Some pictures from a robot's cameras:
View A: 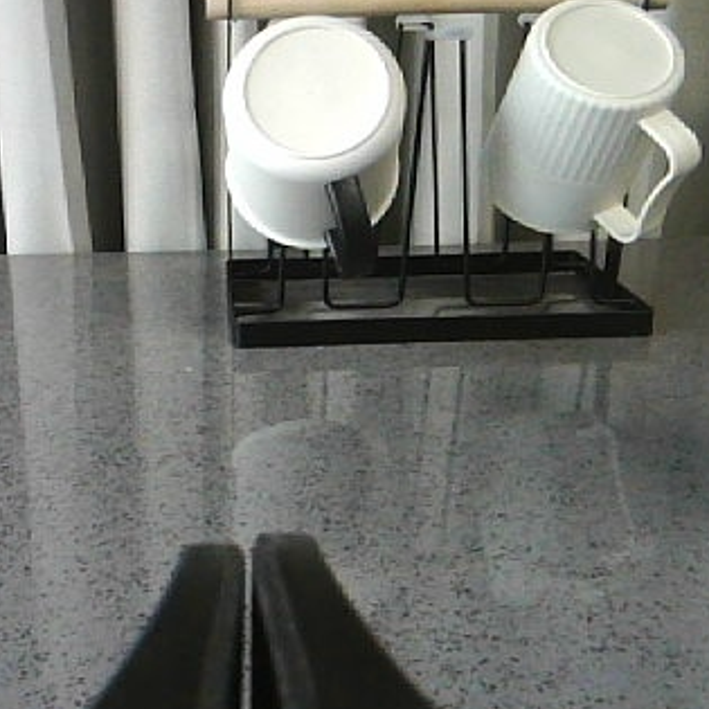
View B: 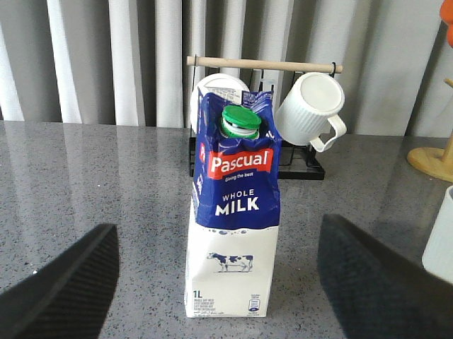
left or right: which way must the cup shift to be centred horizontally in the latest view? Left
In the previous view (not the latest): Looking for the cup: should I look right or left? Right
